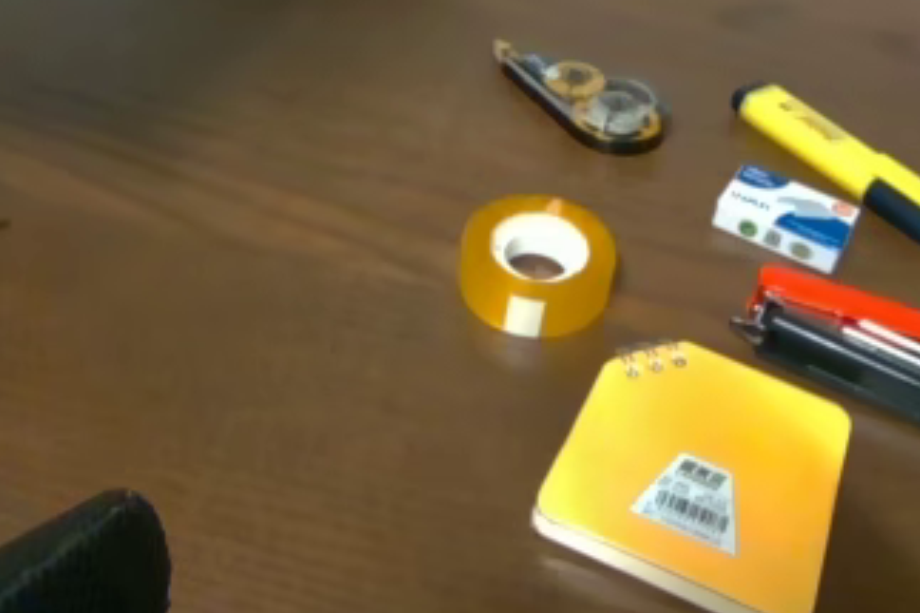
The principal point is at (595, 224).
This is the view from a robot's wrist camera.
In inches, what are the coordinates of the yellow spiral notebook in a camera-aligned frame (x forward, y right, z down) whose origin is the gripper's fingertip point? (6.7, 1.1, 1.6)
